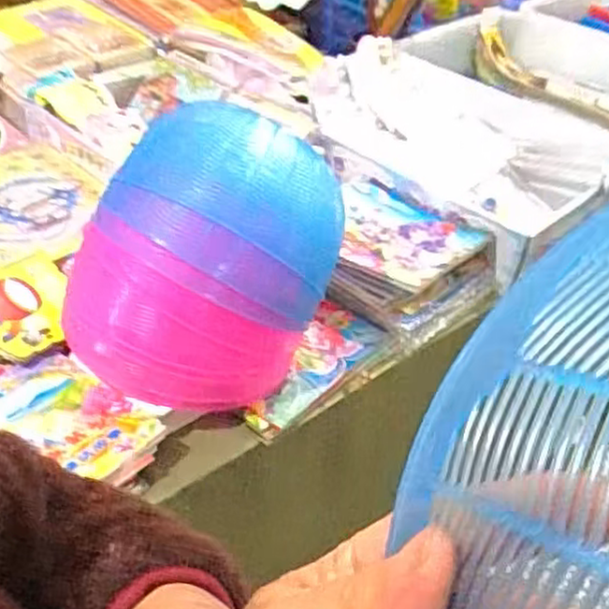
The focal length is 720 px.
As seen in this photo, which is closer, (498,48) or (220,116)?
(220,116)

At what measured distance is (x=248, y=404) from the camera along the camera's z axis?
2.470 ft

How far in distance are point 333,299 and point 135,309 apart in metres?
0.285

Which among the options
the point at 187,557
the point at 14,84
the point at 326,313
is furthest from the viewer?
the point at 14,84

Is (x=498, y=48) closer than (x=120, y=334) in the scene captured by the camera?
No

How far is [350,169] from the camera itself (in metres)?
1.092

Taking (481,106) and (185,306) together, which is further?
(481,106)

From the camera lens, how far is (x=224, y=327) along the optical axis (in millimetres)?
689

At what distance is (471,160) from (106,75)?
0.599 meters

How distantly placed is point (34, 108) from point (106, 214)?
50.8cm

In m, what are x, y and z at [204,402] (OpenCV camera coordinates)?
(-0.102, 0.100, 0.727)

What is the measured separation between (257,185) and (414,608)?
1.929 ft

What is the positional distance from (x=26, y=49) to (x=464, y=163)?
0.794 meters

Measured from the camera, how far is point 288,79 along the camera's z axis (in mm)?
1217

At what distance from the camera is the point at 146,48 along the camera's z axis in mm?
1358

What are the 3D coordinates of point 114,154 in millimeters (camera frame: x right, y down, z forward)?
(-266, -202, 1048)

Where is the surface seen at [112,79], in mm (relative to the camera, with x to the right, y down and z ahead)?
(-312, -352, 1234)

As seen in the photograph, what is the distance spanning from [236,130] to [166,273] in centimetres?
15.5

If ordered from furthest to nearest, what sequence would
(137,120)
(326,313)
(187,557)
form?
(137,120), (326,313), (187,557)

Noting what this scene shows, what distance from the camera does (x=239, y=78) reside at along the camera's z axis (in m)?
1.225

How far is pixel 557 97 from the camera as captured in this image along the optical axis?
1439mm

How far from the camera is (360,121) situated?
45.71 inches

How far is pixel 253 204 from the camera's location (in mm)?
697
